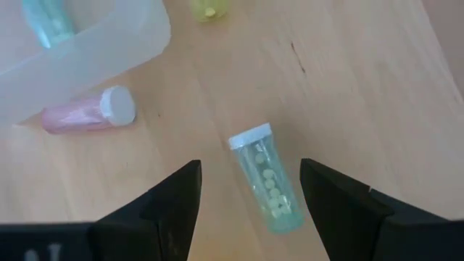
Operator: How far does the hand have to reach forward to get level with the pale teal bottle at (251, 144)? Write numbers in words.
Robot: Two centimetres.
